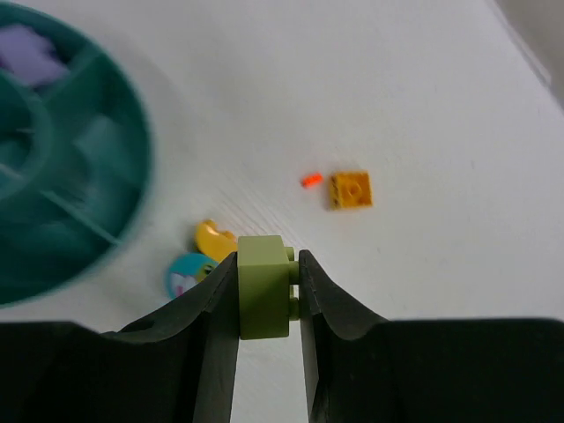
The depth of the spot at (462, 284) is 35.3 cm.
The camera's distance to the spot at (283, 107) comes out to 31.1 cm.
The spot at (224, 137) and the spot at (530, 92) differ in depth, and the closer of them is the spot at (224, 137).
Checking the spot at (57, 139) against the spot at (248, 249), the one with less depth is the spot at (248, 249).
